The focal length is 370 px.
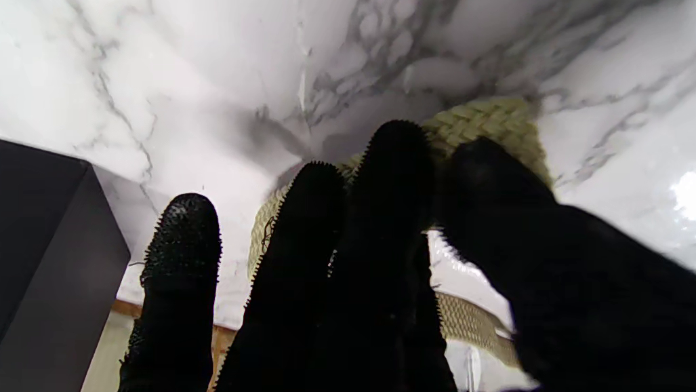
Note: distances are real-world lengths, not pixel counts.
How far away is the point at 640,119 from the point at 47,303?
0.236 meters

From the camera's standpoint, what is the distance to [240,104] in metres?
0.125

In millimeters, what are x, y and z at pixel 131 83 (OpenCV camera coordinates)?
(-73, -38, 119)

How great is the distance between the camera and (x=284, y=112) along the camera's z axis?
127mm

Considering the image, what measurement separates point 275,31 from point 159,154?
0.086 metres

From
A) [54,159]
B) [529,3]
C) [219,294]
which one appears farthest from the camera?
[219,294]

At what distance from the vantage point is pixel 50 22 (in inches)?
3.93

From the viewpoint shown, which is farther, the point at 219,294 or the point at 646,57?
the point at 219,294

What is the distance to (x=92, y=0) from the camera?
0.094 m

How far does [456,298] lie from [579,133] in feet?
0.636

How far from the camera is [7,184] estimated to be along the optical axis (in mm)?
145

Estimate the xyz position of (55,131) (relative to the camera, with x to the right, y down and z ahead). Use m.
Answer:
(-0.122, -0.027, 0.144)

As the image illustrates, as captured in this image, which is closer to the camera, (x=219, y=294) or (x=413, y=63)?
(x=413, y=63)

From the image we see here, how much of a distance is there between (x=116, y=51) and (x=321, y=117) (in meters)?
0.067

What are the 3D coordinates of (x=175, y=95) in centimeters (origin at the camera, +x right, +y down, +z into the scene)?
(-5.9, -3.4, 12.3)

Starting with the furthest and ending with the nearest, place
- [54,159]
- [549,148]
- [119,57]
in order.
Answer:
[54,159] → [549,148] → [119,57]

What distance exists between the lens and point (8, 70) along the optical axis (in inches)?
4.59

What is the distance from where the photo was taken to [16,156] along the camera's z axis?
151 millimetres

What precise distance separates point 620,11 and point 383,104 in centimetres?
6.1

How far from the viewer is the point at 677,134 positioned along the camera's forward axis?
12.3 centimetres

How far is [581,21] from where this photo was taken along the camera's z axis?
93mm

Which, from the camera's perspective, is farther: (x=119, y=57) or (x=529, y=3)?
(x=119, y=57)

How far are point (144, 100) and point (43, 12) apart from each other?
0.119ft
